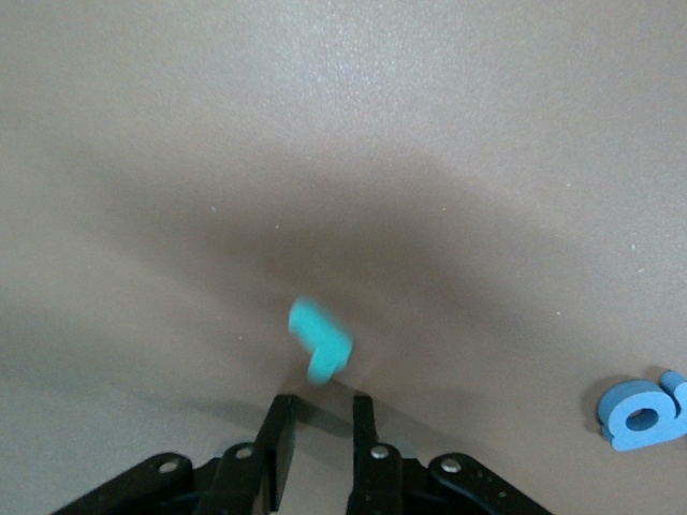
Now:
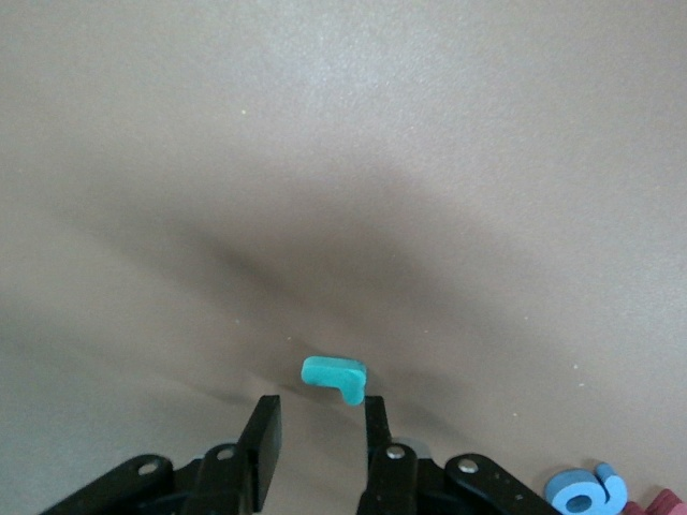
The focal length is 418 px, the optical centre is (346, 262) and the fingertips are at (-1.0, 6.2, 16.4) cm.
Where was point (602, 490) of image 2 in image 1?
[671, 401]
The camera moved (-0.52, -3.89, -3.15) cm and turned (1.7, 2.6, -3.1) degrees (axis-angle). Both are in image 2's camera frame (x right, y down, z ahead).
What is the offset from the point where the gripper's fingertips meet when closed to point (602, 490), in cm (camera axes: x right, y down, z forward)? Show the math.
Match in image 1: (671, 401)
Lens distortion: small
Without the rotation = (671, 401) rotated by (-1.7, -2.6, 3.1) degrees = (637, 427)
Disparity in y = 427 - 490 = -63 px
Pixels from centre = 427 - 262 = 165 px
Depth = (focal length * move down - pixels from centre * move ahead) / disparity = (418 * (-3.89) - 165 * (-3.15)) / (-63) = (-1626.02 - (-519.75)) / (-63) = -1106.27 / (-63) = 17.6 cm
Right of the camera: about 10.9 cm
Down from the camera: about 9.8 cm
Offset = (right, down, depth) - fingertips = (10.9, 9.8, 17.6) - (-1.0, 6.2, 16.4) = (11.9, 3.6, 1.2) cm
If I closed now, would that point be between the fingertips? no
